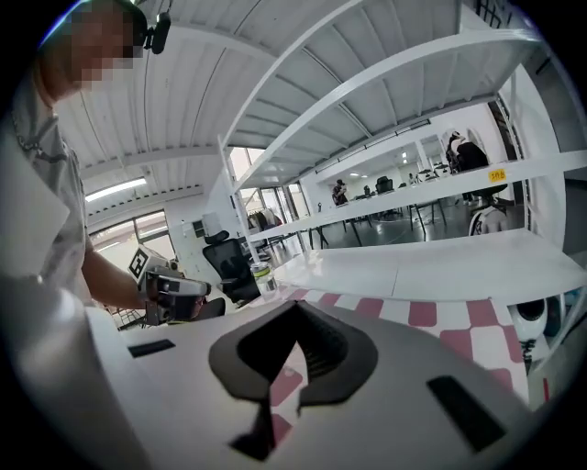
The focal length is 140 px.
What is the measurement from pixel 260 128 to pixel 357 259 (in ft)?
4.164

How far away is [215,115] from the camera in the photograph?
1.487 metres

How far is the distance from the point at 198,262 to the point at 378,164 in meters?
6.576

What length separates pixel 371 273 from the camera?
2.224ft

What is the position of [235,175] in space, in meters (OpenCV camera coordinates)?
(-2.081, -1.995, 4.328)

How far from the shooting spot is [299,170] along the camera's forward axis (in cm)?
116.6

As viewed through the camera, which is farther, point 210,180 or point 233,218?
point 233,218

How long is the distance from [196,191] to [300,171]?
3721 millimetres

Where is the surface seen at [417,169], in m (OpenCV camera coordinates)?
(4.265, -2.271, 3.678)

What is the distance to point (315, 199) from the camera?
6160mm

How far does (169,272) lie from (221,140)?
49.69 inches

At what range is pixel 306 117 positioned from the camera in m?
0.456

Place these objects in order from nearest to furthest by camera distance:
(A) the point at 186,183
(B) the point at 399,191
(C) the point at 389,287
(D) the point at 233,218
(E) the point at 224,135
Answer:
(B) the point at 399,191
(C) the point at 389,287
(E) the point at 224,135
(A) the point at 186,183
(D) the point at 233,218

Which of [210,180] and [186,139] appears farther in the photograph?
[210,180]

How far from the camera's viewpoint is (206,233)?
3249 millimetres

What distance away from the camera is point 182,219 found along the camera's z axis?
3120 millimetres

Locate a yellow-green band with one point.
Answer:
(262, 274)

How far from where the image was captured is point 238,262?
5.469ft
